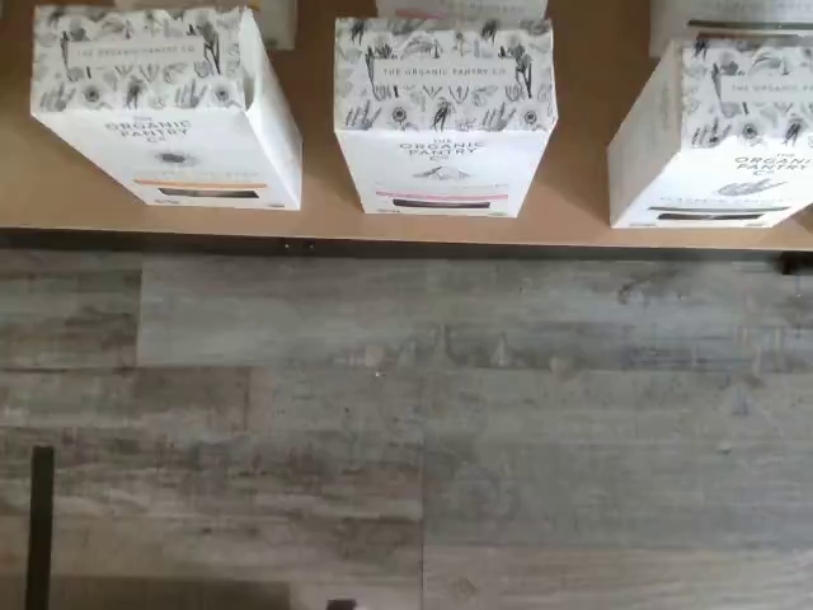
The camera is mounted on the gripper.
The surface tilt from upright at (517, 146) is 0 degrees.
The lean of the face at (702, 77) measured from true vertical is 89 degrees.
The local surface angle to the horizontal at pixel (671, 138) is 90 degrees.
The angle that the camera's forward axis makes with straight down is 8 degrees.
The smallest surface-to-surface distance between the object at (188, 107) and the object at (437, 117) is 43 millimetres.
